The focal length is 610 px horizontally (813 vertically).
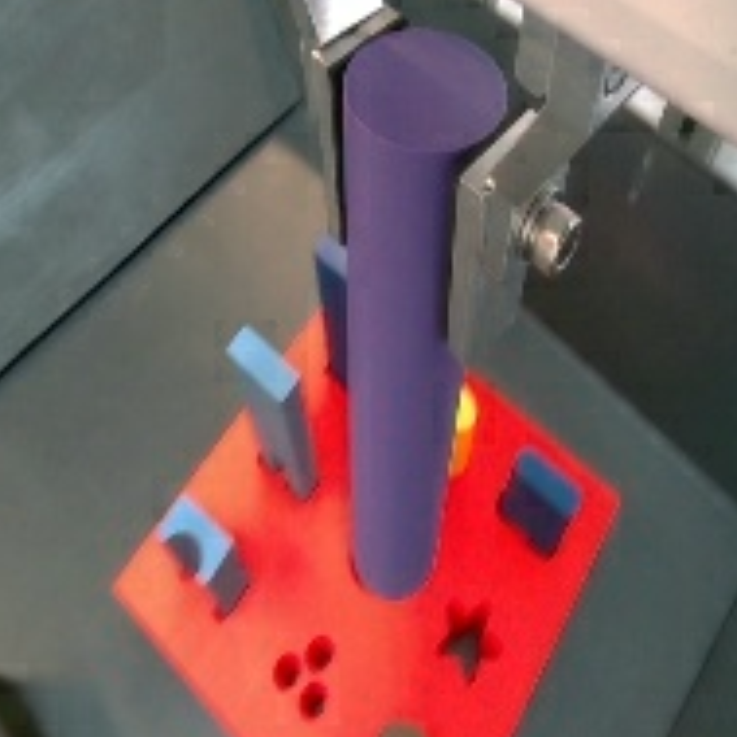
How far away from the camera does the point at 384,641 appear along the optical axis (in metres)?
0.36

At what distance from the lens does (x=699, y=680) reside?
38.1cm

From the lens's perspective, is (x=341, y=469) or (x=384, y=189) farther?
(x=341, y=469)

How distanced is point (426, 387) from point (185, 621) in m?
0.27

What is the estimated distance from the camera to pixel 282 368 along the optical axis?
31.7 centimetres

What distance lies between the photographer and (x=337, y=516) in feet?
1.28

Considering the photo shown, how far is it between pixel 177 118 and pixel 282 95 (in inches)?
4.07

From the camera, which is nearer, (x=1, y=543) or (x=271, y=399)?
(x=271, y=399)

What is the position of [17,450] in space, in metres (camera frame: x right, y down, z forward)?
(-0.269, 0.047, 0.473)

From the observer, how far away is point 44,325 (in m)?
0.51

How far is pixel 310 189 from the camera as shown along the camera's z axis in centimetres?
56.4

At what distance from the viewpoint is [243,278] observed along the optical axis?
0.53 metres

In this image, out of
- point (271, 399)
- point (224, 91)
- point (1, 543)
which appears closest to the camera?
point (271, 399)

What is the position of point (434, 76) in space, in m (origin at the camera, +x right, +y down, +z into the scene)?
(0.014, -0.047, 0.131)

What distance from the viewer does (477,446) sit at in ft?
1.33

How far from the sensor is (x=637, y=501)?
43.7cm

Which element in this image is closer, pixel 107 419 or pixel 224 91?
pixel 107 419

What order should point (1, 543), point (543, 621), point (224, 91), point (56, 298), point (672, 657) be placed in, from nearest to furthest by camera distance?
point (543, 621) → point (672, 657) → point (1, 543) → point (56, 298) → point (224, 91)

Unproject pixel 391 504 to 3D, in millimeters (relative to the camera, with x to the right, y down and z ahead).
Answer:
(8, 33, 194)

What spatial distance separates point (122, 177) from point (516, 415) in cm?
36.5

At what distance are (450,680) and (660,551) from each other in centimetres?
18.0

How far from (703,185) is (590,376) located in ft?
0.48

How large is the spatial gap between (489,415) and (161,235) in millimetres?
319
